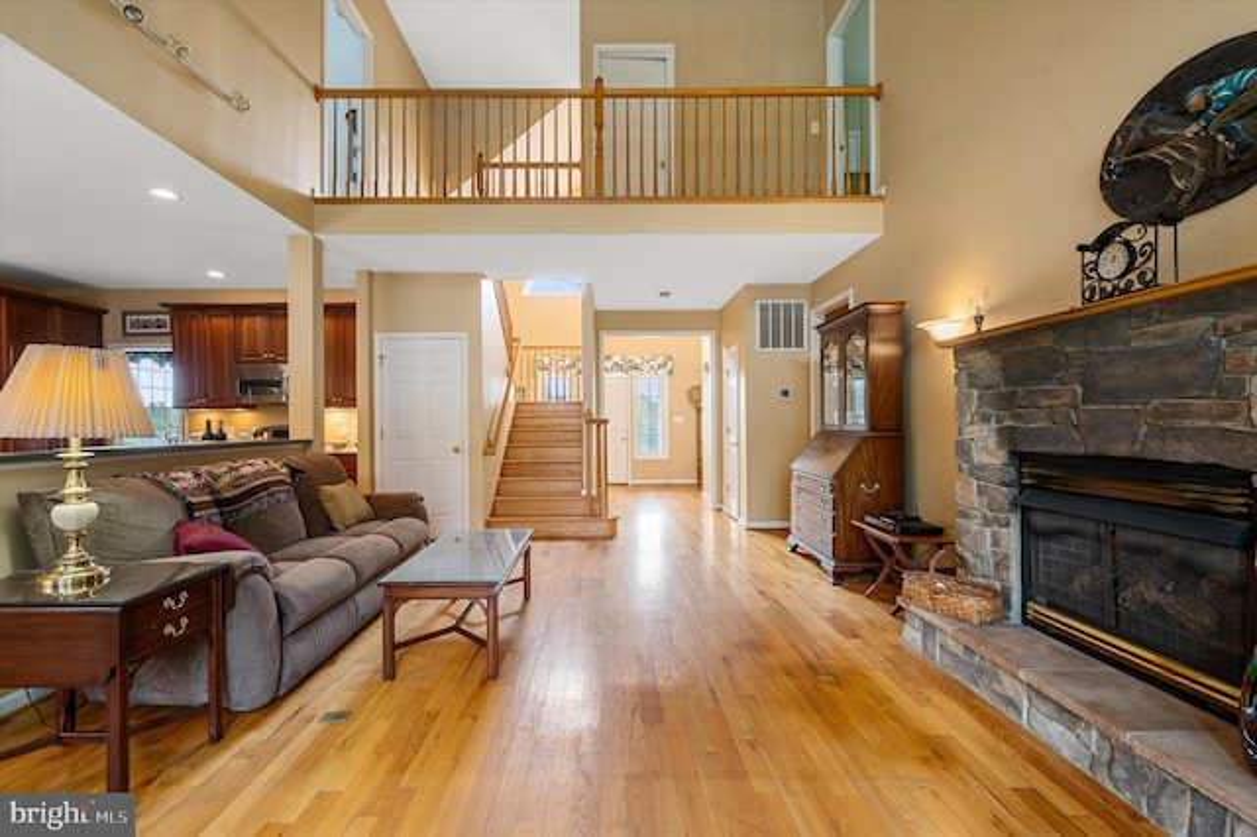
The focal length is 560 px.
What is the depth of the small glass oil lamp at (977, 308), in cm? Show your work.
Opposite edges: (978, 289), (976, 332)
Actual size: about 25.0 cm
Size in pixels = sqrt((978 - 976)^2 + (332 - 289)^2) = 43 px
Depth = focal length * actual size / size in pixels = 560 * 25.0 / 43 = 325.6 cm
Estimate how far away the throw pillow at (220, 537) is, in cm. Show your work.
Opposite edges: (175, 553), (259, 550)
Actual size: about 39.9 cm
Size in pixels = sqrt((259 - 175)^2 + (553 - 550)^2) = 84 px
Depth = focal length * actual size / size in pixels = 560 * 39.9 / 84 = 266.0 cm
